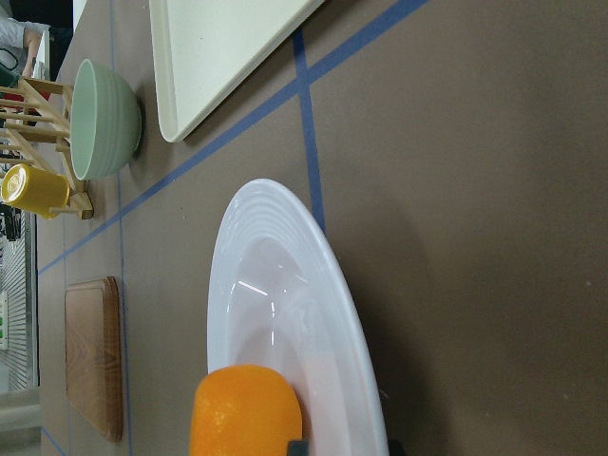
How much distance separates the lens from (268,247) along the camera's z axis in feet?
0.77

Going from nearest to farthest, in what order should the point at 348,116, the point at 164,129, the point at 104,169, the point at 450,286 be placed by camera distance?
the point at 450,286 → the point at 348,116 → the point at 164,129 → the point at 104,169

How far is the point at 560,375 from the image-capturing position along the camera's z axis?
0.497ft

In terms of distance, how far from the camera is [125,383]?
55.1cm

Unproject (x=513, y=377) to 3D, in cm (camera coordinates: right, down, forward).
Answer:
(7.8, 5.7, 16.4)

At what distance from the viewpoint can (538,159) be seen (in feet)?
0.52

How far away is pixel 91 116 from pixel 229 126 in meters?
0.30

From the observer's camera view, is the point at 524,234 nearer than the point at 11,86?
Yes

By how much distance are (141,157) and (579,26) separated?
18.14 inches

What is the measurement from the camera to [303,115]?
268mm

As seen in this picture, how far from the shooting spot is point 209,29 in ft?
1.20

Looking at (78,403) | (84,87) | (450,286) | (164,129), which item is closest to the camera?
(450,286)

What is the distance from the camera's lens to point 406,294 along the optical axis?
20.4 cm

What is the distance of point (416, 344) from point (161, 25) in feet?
1.32

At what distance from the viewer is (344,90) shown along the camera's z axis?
239mm

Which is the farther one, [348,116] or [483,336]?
[348,116]

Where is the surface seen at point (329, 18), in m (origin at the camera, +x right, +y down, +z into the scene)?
(0.014, -0.119, 0.249)

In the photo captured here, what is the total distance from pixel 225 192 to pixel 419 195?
0.617 ft

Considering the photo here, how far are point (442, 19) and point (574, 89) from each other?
68 mm

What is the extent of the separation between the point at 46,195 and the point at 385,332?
2.118 feet

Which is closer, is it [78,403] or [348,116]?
[348,116]

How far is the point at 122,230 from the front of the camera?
573mm

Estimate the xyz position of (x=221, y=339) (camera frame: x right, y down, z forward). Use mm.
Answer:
(-54, 74, 288)
